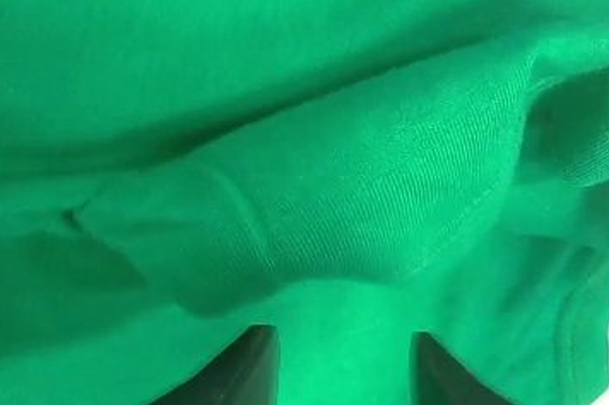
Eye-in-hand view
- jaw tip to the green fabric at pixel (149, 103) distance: 6.4cm
